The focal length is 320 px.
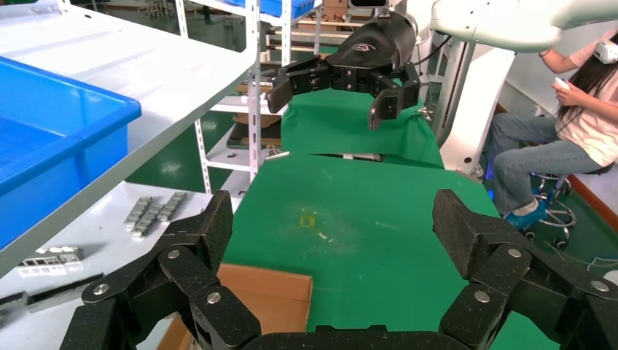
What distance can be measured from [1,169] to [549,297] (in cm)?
32.1

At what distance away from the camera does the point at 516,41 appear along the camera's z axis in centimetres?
54.4

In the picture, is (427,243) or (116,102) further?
(427,243)

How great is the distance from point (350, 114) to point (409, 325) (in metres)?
1.049

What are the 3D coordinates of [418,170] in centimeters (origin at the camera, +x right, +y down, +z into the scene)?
(31.6, -2.3, 91.9)

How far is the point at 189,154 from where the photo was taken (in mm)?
2509

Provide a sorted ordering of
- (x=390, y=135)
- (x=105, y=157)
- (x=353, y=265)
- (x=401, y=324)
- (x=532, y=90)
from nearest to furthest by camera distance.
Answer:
(x=105, y=157) → (x=401, y=324) → (x=353, y=265) → (x=390, y=135) → (x=532, y=90)

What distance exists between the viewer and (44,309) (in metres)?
0.614

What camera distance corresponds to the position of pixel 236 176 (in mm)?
2223

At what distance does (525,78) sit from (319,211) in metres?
3.864

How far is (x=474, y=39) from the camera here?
0.566 metres

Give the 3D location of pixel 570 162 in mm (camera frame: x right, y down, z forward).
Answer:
(1336, -86, 1606)

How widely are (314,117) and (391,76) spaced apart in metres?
1.101

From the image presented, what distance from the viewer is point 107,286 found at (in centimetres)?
9.5

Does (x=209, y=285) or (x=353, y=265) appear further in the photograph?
(x=353, y=265)

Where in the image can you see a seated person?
(562, 138)

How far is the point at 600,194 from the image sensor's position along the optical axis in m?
2.348

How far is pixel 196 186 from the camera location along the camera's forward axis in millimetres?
2185
